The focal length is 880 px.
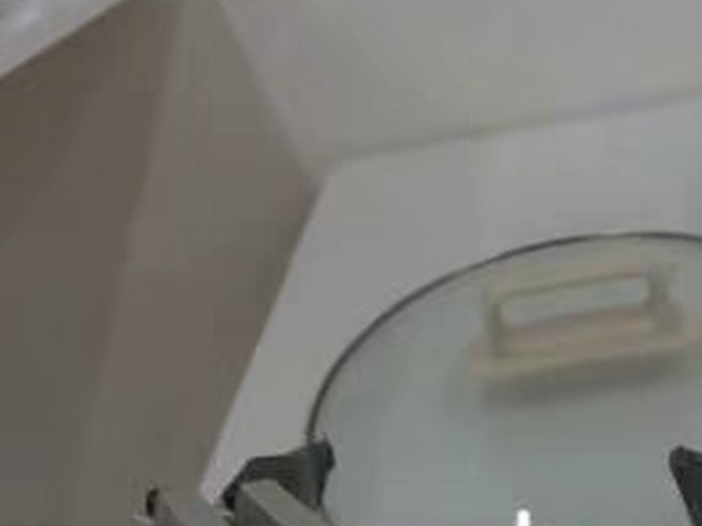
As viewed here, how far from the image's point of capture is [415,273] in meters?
0.571

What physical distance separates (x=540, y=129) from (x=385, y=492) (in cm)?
39.6

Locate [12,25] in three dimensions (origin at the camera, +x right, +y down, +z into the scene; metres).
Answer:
(-0.184, -0.131, 0.508)

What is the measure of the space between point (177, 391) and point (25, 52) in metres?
0.504

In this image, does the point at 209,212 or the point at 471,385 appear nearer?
the point at 471,385

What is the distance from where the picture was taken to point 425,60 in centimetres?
72.0

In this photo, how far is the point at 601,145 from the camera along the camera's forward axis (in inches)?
25.67

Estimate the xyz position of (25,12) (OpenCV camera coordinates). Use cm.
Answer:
(-18.9, -14.8, 54.5)

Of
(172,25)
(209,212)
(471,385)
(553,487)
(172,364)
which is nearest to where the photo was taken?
(553,487)

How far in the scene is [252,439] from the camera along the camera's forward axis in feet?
1.551

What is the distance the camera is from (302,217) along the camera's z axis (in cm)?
81.4

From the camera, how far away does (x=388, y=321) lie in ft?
1.714

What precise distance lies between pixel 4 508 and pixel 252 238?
19.28 inches

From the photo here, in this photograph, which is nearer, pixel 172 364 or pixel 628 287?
pixel 628 287

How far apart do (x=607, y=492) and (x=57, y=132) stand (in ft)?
2.023

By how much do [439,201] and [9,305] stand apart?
0.491 metres

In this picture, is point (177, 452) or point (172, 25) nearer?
point (172, 25)

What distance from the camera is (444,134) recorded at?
2.455ft

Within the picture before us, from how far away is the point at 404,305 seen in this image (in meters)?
0.531

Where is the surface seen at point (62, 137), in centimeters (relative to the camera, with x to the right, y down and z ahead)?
(-25.1, -11.1, 81.6)

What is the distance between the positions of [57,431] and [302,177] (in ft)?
1.385

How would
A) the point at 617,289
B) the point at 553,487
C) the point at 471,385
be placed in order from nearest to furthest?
the point at 553,487
the point at 617,289
the point at 471,385

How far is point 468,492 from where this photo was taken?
391 millimetres
